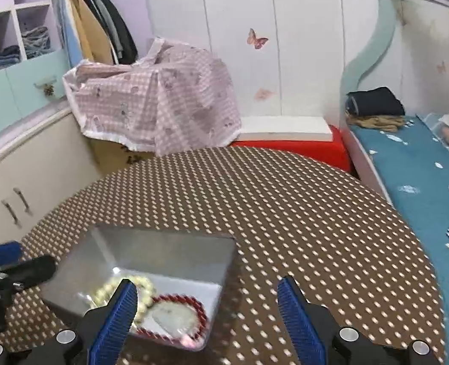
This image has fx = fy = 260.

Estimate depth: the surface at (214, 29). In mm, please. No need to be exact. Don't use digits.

one thousand four hundred sixteen millimetres

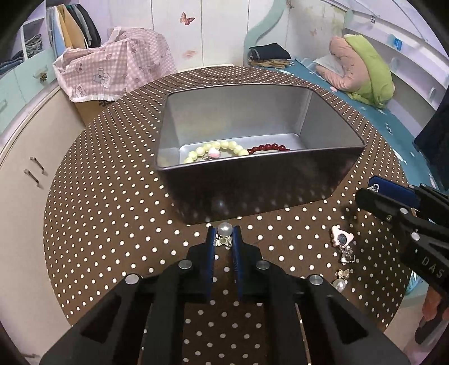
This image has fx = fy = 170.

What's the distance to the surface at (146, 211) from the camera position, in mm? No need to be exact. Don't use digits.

one hundred forty-seven millimetres

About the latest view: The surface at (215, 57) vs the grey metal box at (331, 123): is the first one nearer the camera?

no

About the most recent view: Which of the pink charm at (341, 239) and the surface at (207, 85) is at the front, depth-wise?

the pink charm at (341, 239)

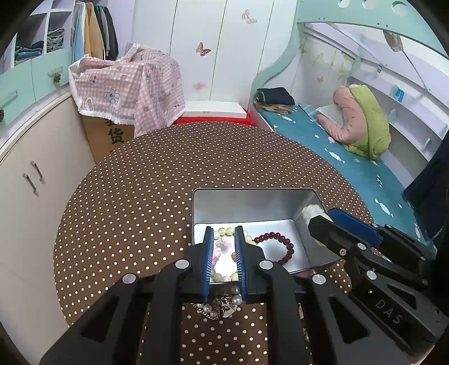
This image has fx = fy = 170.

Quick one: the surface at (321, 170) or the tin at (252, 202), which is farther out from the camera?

the surface at (321, 170)

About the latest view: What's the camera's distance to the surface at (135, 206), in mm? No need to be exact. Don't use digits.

two hundred twenty-seven millimetres

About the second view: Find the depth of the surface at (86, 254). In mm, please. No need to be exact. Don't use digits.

one hundred eighteen millimetres

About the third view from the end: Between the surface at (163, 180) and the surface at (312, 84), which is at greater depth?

the surface at (312, 84)

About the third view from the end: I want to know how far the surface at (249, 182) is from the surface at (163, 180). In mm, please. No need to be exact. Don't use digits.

one hundred forty-two millimetres

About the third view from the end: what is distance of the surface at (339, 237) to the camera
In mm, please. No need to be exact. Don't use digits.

two hundred seventy-two millimetres

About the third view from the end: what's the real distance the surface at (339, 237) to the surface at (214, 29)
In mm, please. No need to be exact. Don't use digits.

one thousand five hundred twenty-seven millimetres

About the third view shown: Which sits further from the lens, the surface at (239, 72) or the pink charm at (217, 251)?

the surface at (239, 72)

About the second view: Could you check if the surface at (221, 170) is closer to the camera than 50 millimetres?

no

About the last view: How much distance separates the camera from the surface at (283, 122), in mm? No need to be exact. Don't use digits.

one thousand two hundred forty-eight millimetres

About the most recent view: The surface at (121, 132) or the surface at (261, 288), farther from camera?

the surface at (121, 132)

